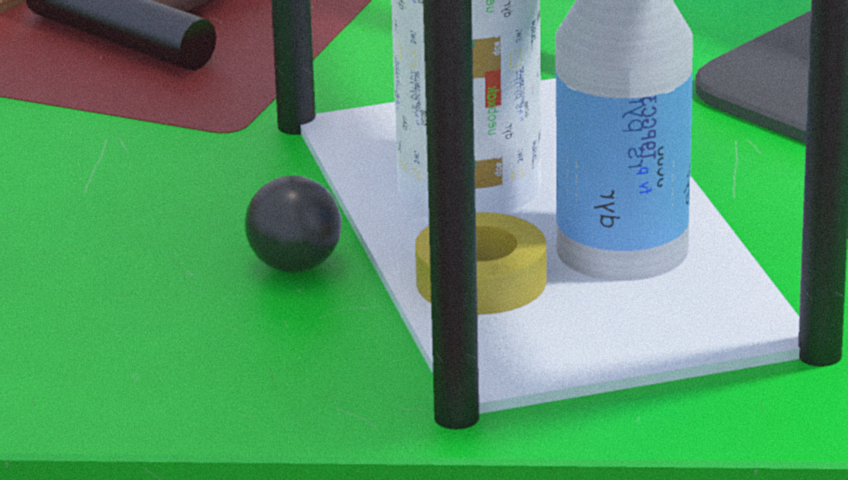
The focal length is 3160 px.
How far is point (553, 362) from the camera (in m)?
1.314
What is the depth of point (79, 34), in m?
1.616
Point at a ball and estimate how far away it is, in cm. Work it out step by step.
Pixel: (292, 224)
Edges: (258, 190), (326, 258)
Span in pixels = √((326 - 258)² + (258 - 190)²) = 96 px
Real span ≈ 4.2 cm
Distance from the camera = focal length × real span / span in pixels = 3160 × 4.2 / 96 = 138.2 cm
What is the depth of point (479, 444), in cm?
127.0
